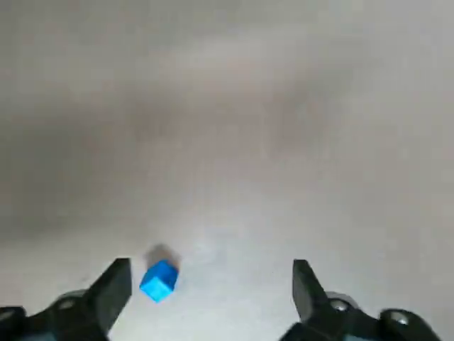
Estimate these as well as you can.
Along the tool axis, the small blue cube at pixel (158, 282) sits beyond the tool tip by 5 cm.
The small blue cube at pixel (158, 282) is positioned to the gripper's left.
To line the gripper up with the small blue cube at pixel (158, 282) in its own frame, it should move 5 cm to the left and 4 cm down.
